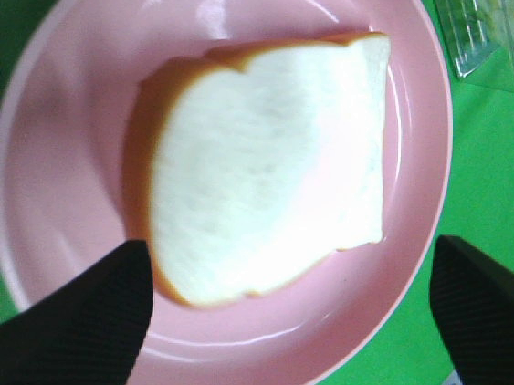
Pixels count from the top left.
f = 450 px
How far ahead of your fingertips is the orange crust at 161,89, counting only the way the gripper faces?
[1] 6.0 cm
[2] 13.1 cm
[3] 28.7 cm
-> [1]
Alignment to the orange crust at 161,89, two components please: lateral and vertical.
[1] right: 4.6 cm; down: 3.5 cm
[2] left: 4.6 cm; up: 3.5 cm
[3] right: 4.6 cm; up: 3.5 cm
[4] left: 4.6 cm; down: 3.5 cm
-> [2]
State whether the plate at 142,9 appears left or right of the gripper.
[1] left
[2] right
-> [1]
